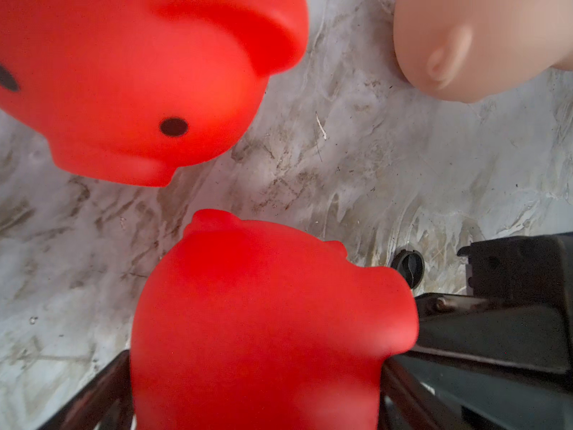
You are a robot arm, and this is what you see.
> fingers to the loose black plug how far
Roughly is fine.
7 inches
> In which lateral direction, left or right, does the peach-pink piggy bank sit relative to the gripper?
right
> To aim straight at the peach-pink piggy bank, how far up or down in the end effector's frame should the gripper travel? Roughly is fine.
up 4 inches
